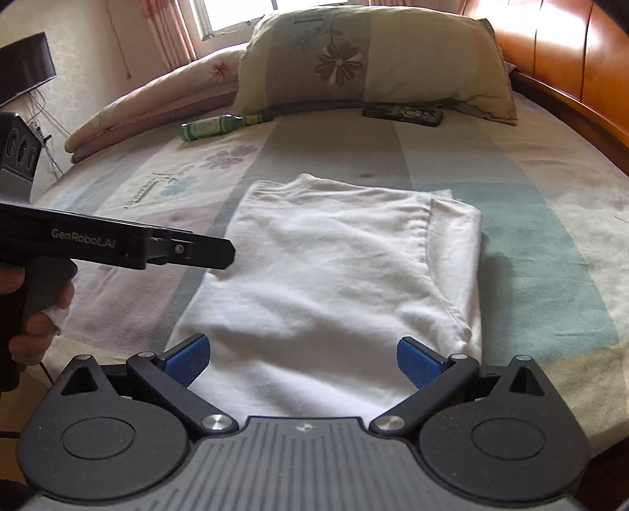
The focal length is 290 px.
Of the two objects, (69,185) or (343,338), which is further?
(69,185)

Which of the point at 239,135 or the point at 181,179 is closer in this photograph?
the point at 181,179

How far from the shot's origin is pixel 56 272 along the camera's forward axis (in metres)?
0.126

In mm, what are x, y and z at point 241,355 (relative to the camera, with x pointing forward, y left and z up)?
(205, 46, -62)

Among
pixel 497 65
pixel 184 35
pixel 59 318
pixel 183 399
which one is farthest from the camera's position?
pixel 184 35

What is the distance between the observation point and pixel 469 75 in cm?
43.6

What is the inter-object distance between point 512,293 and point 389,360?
0.402 ft

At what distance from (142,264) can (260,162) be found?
0.375 m

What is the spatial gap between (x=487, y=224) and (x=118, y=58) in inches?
118.94

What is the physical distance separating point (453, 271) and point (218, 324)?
0.597 feet

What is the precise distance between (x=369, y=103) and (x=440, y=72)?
17.8 cm

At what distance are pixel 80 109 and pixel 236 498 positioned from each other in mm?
2593

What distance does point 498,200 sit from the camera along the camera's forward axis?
27.6cm

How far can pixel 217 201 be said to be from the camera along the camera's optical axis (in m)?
0.388

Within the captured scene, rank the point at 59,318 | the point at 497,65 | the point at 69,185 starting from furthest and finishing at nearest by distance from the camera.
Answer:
the point at 69,185 → the point at 497,65 → the point at 59,318

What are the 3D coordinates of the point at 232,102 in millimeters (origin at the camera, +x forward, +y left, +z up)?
(864, 248, 576)

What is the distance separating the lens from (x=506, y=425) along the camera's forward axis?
0.154ft

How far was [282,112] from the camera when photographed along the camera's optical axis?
63.1 centimetres

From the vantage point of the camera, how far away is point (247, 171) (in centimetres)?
44.2

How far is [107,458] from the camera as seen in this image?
3.9 centimetres

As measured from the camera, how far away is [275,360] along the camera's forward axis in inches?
7.75

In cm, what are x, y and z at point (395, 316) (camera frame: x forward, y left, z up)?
(18.9, -6.1, -3.1)

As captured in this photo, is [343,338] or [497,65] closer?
[343,338]
